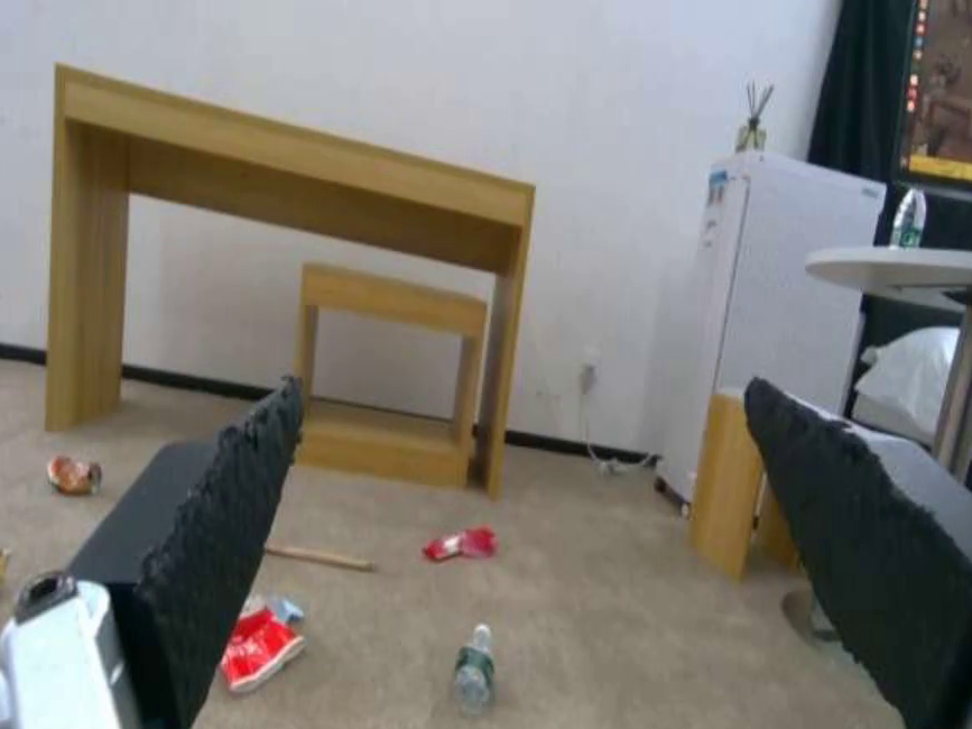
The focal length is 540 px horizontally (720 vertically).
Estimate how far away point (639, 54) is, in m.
2.25
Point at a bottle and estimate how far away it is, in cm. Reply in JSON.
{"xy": [473, 671], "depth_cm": 89.3}
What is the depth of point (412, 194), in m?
1.61
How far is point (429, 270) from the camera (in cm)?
227.0
